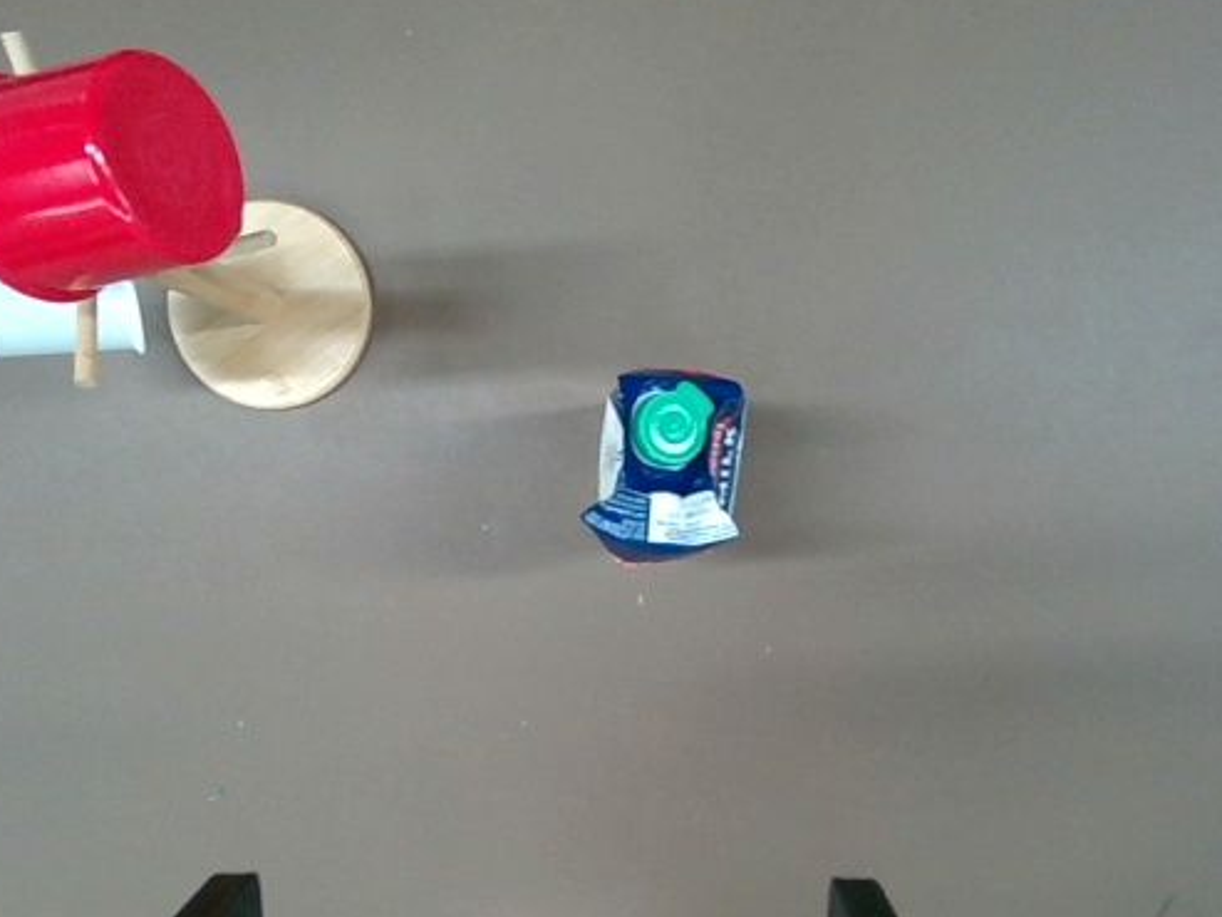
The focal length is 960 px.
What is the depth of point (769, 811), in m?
0.623
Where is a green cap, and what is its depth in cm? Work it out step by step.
Pixel: (672, 420)
Opposite edges: (640, 456), (704, 391)
Size in the image = √((704 − 640)² + (456 − 391)²) = 91 px
Real size ≈ 3.9 cm
Depth = focal length × real size ÷ size in the image = 960 × 3.9 ÷ 91 = 41.1 cm
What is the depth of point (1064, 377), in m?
0.581
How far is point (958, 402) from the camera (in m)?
0.586
